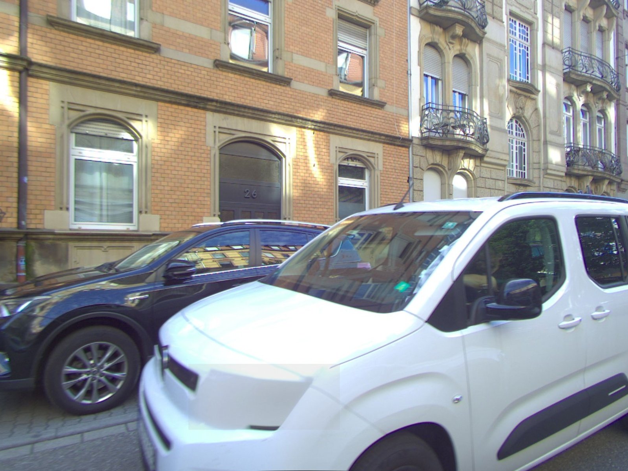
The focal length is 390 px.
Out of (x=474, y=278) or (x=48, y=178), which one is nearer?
(x=474, y=278)

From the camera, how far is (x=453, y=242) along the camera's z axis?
6.76ft

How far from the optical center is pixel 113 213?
7.40 m

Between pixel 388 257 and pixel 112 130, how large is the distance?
5.93 metres

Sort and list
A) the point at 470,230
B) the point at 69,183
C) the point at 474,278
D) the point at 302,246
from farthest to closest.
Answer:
the point at 69,183 → the point at 302,246 → the point at 474,278 → the point at 470,230

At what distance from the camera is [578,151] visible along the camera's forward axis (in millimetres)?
15927

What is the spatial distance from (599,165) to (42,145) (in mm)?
19033

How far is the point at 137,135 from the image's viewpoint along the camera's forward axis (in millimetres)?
7081

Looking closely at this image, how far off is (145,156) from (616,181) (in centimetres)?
1993

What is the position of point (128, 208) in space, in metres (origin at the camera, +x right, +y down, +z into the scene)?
(-3.50, -0.49, 7.26)

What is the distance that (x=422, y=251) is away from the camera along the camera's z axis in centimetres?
333

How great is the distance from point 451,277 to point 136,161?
669cm

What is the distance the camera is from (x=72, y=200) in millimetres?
6971

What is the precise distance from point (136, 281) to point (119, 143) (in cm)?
499

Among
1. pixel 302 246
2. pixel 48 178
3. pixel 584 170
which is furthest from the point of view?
pixel 584 170

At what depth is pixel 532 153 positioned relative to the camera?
1439 cm

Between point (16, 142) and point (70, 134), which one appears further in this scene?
point (70, 134)

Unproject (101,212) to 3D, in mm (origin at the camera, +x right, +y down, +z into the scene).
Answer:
(-4010, -411, 7216)

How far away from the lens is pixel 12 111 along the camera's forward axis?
19.9ft

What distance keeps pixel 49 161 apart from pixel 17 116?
0.75 meters

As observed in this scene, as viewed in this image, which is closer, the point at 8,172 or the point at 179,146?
the point at 8,172

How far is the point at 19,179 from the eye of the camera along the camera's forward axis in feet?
19.7

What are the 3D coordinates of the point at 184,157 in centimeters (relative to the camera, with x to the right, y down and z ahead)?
(-254, -147, 756)
